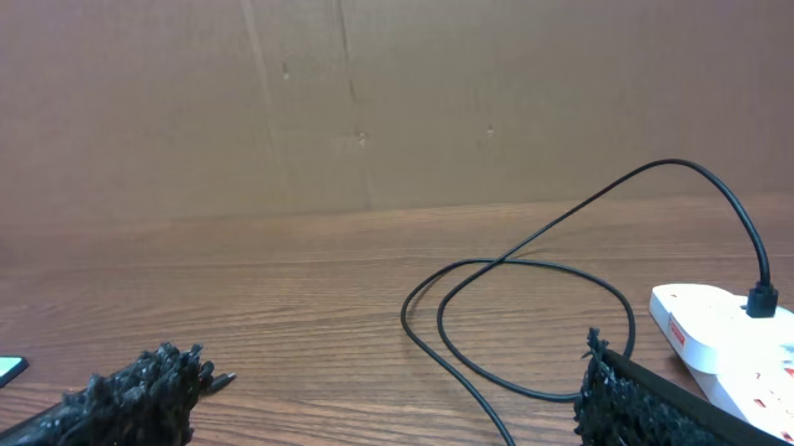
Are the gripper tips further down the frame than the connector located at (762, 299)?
Yes.
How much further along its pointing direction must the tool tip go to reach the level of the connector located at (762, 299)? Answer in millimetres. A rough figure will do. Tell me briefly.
Close to 145 millimetres.
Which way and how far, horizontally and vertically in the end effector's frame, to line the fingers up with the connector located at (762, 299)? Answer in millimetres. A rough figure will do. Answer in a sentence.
Shift 239 millimetres right and 82 millimetres down.
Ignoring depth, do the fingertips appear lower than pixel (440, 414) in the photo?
No.
